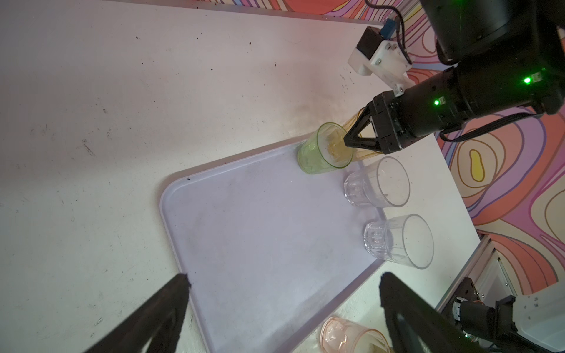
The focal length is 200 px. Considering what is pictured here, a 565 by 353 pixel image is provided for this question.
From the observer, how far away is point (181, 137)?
0.959ft

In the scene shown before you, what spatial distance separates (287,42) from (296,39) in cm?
3.0

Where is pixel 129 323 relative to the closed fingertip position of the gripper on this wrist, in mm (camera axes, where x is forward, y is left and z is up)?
(-29, 50, 4)

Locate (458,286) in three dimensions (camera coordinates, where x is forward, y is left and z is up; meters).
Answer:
(0.491, -0.437, -0.266)

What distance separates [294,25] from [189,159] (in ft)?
1.26

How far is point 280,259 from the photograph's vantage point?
0.31 meters

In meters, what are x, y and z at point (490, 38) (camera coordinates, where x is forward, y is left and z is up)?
(0.156, -0.165, 0.100)

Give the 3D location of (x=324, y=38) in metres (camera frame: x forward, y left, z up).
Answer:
(0.493, -0.101, 0.315)

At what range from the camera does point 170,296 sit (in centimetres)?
8.2

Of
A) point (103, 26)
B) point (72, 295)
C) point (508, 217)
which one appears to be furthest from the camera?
point (508, 217)

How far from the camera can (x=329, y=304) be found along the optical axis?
1.081 ft

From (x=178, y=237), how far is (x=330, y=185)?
27.1 centimetres

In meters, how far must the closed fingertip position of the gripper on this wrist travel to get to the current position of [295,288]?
0.25

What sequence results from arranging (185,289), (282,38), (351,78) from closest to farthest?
(185,289), (282,38), (351,78)

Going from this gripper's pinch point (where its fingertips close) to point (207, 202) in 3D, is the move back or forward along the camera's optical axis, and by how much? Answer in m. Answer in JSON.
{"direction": "forward", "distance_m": 0.191}

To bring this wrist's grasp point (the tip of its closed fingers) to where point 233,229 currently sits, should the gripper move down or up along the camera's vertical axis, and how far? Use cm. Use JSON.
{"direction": "down", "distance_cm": 2.7}

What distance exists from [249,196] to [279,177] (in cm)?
6.3

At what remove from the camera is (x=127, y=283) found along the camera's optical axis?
0.753 feet

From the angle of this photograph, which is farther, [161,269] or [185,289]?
[161,269]

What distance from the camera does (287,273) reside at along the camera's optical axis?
312 millimetres

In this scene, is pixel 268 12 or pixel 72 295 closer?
pixel 72 295

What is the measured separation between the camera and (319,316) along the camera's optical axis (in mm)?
315

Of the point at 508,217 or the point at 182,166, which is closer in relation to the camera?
the point at 182,166

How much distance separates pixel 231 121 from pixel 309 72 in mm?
223

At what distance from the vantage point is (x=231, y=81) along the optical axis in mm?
351

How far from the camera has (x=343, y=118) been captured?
1.499 feet

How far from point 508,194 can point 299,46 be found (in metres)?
0.70
